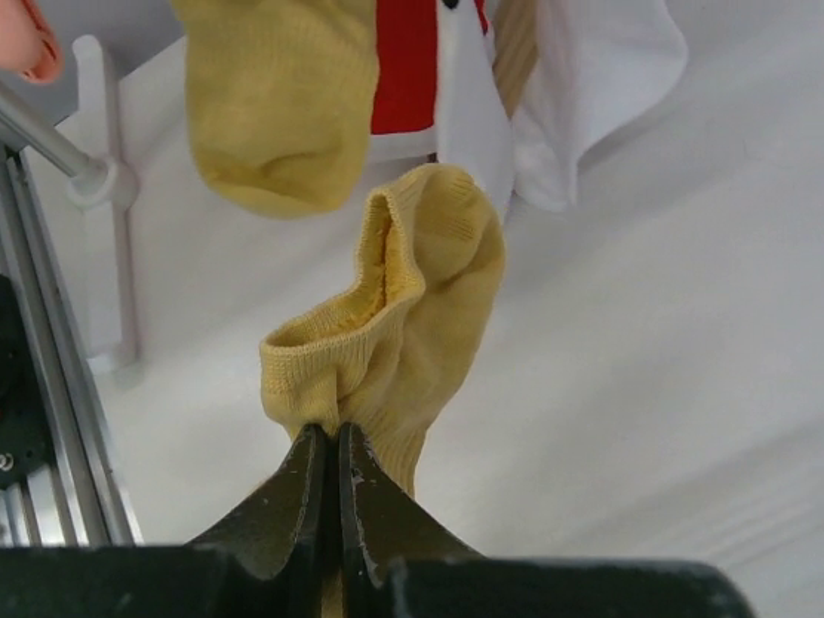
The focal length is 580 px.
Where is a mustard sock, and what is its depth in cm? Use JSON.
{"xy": [282, 70], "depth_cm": 19.4}
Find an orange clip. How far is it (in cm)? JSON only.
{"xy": [9, 27], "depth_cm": 13.7}
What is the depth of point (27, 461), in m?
0.454
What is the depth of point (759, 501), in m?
0.309
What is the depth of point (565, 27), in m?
0.272
